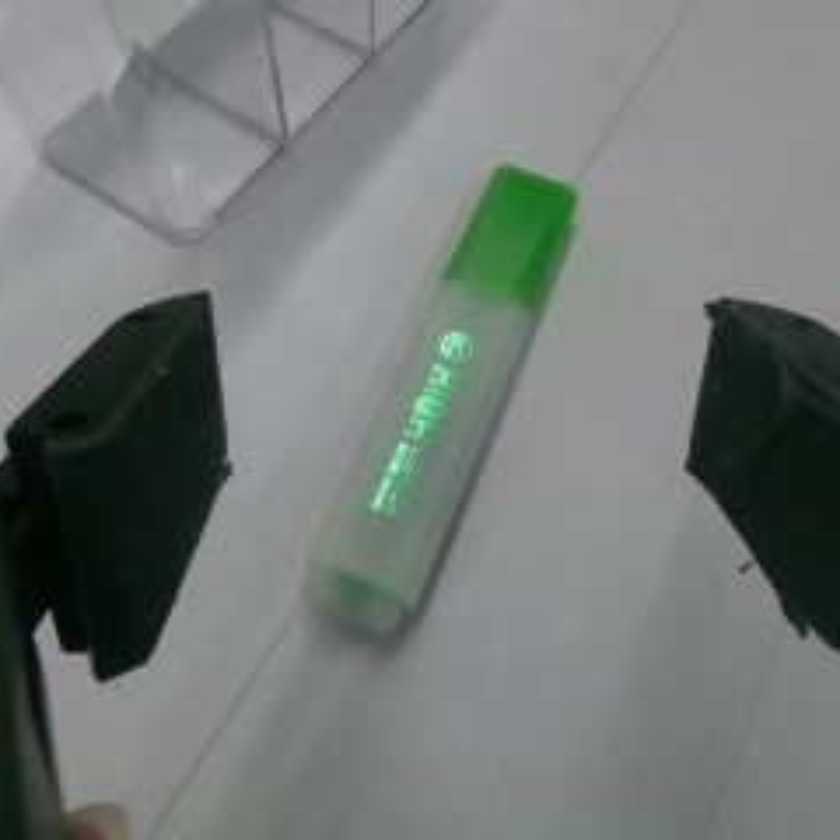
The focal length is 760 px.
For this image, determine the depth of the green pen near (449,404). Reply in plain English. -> Relative to the camera, the green pen near (449,404) sits at a depth of 6.6 in.
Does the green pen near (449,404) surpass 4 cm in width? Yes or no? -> No
